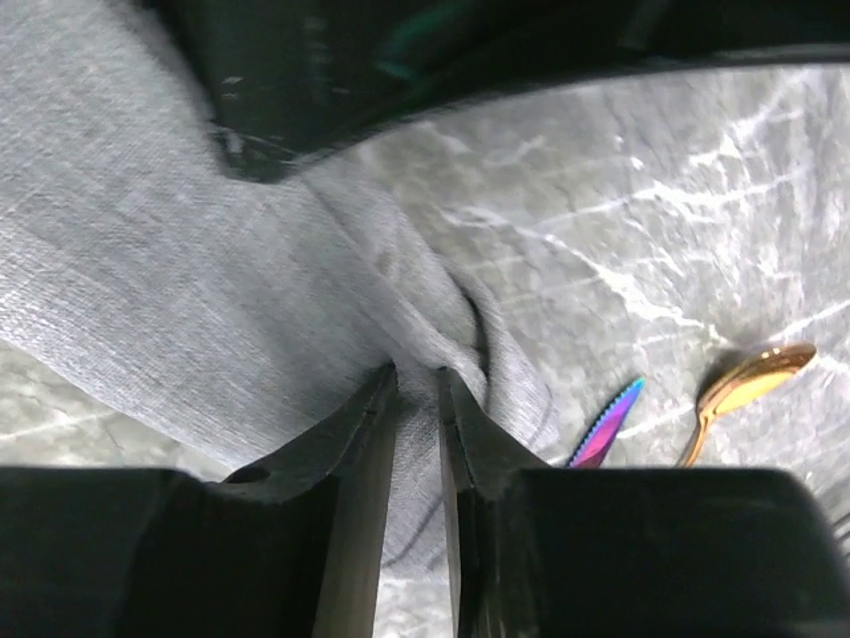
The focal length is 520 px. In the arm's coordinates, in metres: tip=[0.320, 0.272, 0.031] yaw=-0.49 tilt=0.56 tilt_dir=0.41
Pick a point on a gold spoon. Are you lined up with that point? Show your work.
Gold spoon: pixel (768, 368)
Going straight down, the gripper lands at: (416, 380)
Offset right in the picture ≈ 0.152 m
Offset up in the picture ≈ -0.030 m (measured in the arm's xy plane; from this camera angle, the point appears above the landing spot)
Picture right, in the arm's axes = (cos(yaw), sin(yaw)) = (cos(-0.49), sin(-0.49)) = (0.882, -0.471)
Picture up, in the arm's axes = (-sin(yaw), cos(yaw)) = (0.471, 0.882)
Move = offset right · picture right + offset up · picture up = 0.152 · (0.882, -0.471) + (-0.030) · (0.471, 0.882) = (0.120, -0.098) m
Target = tip + move = (0.320, 0.272) + (0.120, -0.098) = (0.440, 0.174) m
Length of the move = √(0.120² + (-0.098)²) = 0.155 m
Lined up (within 0.02 m)? 0.155 ≥ 0.02, so no
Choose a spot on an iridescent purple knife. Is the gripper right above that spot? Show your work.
Iridescent purple knife: pixel (594, 445)
Going straight down, the gripper lands at: (416, 380)
Offset right in the picture ≈ 0.084 m
Offset up in the picture ≈ -0.062 m
Picture right, in the arm's axes = (cos(yaw), sin(yaw)) = (cos(-0.49), sin(-0.49)) = (0.882, -0.471)
Picture up, in the arm's axes = (-sin(yaw), cos(yaw)) = (0.471, 0.882)
Move = offset right · picture right + offset up · picture up = 0.084 · (0.882, -0.471) + (-0.062) · (0.471, 0.882) = (0.045, -0.094) m
Target = tip + move = (0.320, 0.272) + (0.045, -0.094) = (0.365, 0.178) m
Length of the move = √(0.045² + (-0.094)²) = 0.104 m
Lined up (within 0.02 m)? 0.104 ≥ 0.02, so no
